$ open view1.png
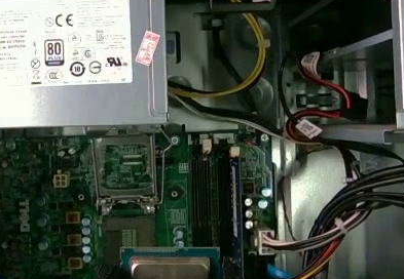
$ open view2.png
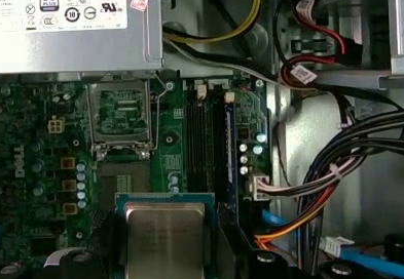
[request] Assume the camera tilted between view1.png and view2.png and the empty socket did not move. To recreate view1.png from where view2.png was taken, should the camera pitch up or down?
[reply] up
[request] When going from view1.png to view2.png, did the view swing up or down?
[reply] down
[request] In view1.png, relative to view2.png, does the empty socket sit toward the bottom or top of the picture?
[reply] bottom
